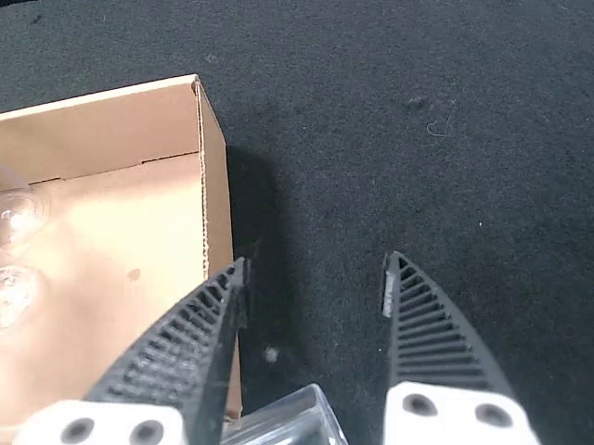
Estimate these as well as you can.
Operator: Distance of the spot at pixel [590, 261] from the lens?
[A] 18.6 centimeters
[B] 12.7 centimeters
Robot: A
Operator: Give me the range from the camera to the spot at pixel [162, 111].
[A] 22.2 centimeters
[B] 11.2 centimeters
Robot: A
Operator: Does the spot at pixel [97, 44] or the spot at pixel [142, 235] sit farther from the camera?
[A] the spot at pixel [97, 44]
[B] the spot at pixel [142, 235]
Robot: A
Operator: How far apart are the spot at pixel [97, 44] and the spot at pixel [337, 87] in real space, point to point?
[A] 18.8 centimeters
[B] 11.6 centimeters
Robot: A
Operator: What is the true 3D distance from the spot at pixel [398, 69] to the spot at pixel [162, 111]?
[A] 8.6 centimeters
[B] 14.1 centimeters
Robot: B
Operator: hey which is further back, the spot at pixel [238, 20] or the spot at pixel [337, 87]
[A] the spot at pixel [238, 20]
[B] the spot at pixel [337, 87]
Robot: A
Operator: Where along the depth axis is the spot at pixel [398, 69], counting from the camera?
[A] 7.3 centimeters
[B] 3.9 centimeters
[C] 25.7 centimeters
[D] 13.6 centimeters
Robot: C
Operator: what is distance between the spot at pixel [142, 235] and the spot at pixel [590, 261]
[A] 13.3 centimeters
[B] 21.7 centimeters
[C] 8.1 centimeters
[D] 4.9 centimeters
Robot: B
